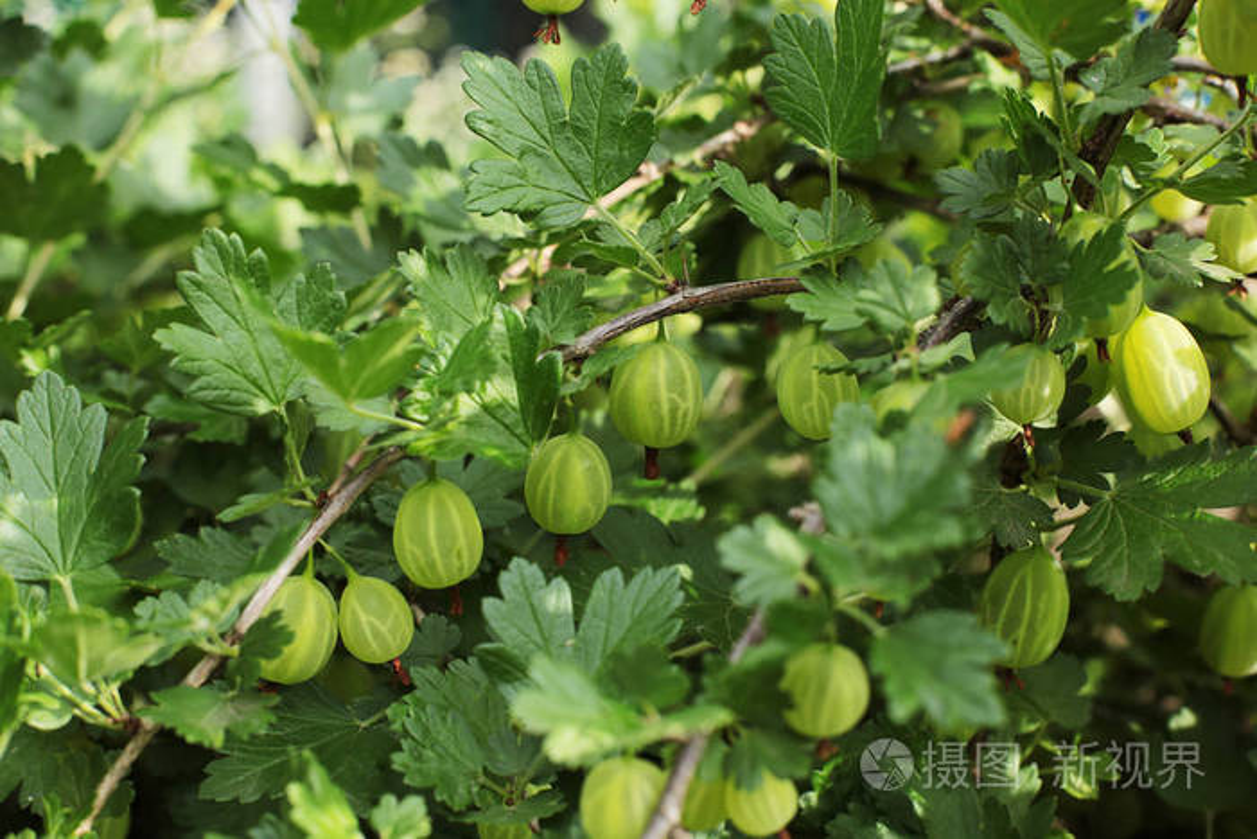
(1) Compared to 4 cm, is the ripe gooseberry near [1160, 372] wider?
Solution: no
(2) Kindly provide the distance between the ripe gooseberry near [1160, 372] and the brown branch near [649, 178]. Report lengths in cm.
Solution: 11.9 cm
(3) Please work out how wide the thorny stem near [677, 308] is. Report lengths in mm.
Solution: 4 mm
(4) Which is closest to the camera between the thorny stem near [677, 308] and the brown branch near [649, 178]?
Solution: the thorny stem
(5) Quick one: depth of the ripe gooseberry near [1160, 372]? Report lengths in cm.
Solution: 25.4 cm
